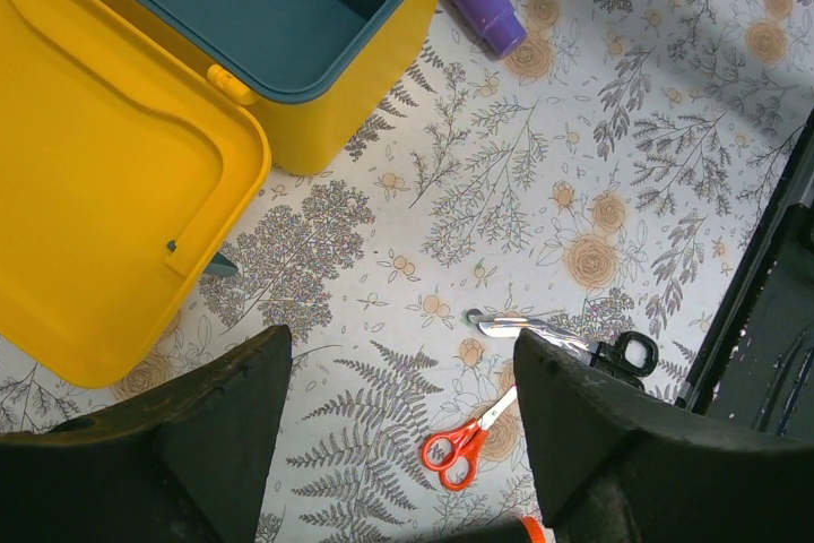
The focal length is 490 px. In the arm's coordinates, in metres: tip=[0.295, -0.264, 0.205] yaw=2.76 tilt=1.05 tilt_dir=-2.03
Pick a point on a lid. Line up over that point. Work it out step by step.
Lid: at (98, 158)
Where the gripper would land: (365, 351)
Offset right in the image ≈ -0.144 m
Offset up in the image ≈ 0.095 m
Image right, in the arm's axes = (cos(yaw), sin(yaw)) = (cos(2.76), sin(2.76)) = (-0.928, 0.372)
Image up, in the arm's axes = (-sin(yaw), cos(yaw)) = (-0.372, -0.928)
Move = offset right × image right + offset up × image up = -0.144 × (-0.928, 0.372) + 0.095 × (-0.372, -0.928) = (0.098, -0.142) m
Goal = tip + move = (0.295, -0.264) + (0.098, -0.142) = (0.393, -0.406) m
Distance to move = √(0.098² + (-0.142)²) = 0.173 m
Already lined up (within 0.02 m)? 0.173 ≥ 0.02, so no
